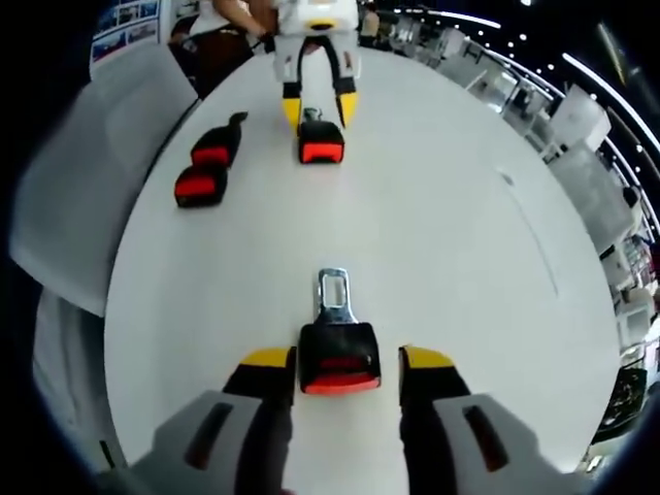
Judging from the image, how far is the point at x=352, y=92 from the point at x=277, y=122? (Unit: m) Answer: 0.129
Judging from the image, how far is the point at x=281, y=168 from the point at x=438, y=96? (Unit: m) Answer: 0.682
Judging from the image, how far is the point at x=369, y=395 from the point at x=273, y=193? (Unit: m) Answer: 0.196
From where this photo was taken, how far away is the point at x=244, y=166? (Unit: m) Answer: 0.218
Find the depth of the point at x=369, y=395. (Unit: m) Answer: 0.130
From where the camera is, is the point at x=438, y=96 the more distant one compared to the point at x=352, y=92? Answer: Yes.
